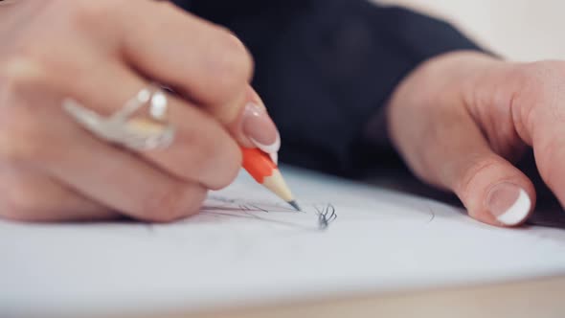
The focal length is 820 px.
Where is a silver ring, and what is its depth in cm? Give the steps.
Pixel: (129, 121)
Endpoints: (63, 108), (173, 127)
Apparent span = √((173 − 63)² + (127 − 108)²) = 112 px
Actual span ≈ 3.3 cm
Depth = focal length × actual span ÷ apparent span = 820 × 3.3 ÷ 112 = 24.2 cm
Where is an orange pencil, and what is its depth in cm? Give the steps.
Pixel: (267, 173)
Endpoints: (242, 147), (300, 210)
Apparent span = √((300 − 242)² + (210 − 147)²) = 86 px
Actual span ≈ 2.9 cm
Depth = focal length × actual span ÷ apparent span = 820 × 2.9 ÷ 86 = 27.7 cm
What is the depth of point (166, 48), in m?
0.241
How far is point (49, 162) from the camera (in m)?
0.240
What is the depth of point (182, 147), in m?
0.250
